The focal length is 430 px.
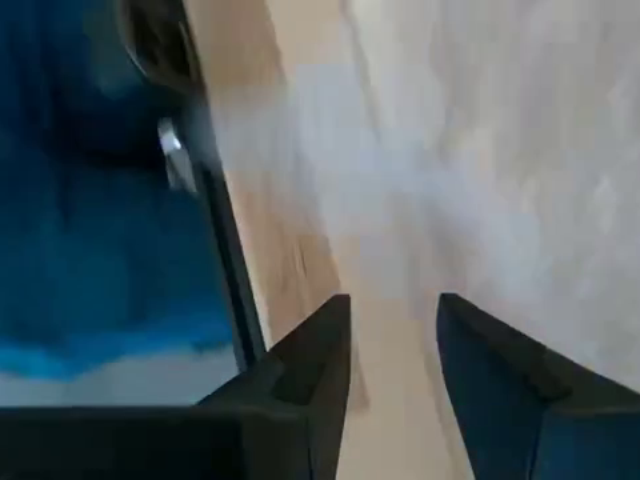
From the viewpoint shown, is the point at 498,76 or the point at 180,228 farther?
the point at 180,228

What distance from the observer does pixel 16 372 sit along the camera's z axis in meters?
0.46

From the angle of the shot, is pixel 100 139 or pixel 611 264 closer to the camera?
pixel 611 264

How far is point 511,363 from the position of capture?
66 mm

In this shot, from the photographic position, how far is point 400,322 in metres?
0.21

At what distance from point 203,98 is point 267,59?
42 millimetres

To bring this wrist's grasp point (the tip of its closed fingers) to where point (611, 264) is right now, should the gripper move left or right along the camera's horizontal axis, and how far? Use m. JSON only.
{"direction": "right", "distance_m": 0.104}

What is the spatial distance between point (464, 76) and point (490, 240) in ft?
0.26

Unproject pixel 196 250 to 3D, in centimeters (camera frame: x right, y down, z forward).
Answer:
(-11.6, 1.0, 42.3)

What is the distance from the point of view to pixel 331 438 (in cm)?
7.2

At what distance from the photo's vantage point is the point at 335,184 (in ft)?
0.74

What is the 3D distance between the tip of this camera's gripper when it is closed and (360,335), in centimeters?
11.1

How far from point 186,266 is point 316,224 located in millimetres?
232

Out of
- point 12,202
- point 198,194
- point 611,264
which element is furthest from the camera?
point 12,202

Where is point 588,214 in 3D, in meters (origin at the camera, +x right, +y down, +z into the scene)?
(0.117, -0.011, 0.176)

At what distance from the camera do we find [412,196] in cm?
20.9

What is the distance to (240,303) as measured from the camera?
24.3 cm

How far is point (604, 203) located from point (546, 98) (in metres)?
0.05

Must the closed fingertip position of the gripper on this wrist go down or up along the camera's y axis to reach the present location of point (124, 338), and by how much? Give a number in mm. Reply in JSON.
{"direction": "down", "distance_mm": 76}

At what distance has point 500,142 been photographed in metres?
0.19

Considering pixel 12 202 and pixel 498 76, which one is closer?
pixel 498 76

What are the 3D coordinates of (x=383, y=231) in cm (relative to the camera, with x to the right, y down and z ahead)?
(3.2, -0.4, 21.4)

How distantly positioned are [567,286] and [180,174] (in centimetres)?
22.0

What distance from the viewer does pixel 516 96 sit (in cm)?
19.1

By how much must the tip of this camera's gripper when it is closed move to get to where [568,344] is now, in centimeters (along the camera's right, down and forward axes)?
(8.8, 2.6, 6.9)

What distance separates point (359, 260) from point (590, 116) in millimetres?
124

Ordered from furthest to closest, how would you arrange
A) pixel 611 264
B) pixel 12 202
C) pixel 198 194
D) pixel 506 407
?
pixel 12 202, pixel 198 194, pixel 611 264, pixel 506 407
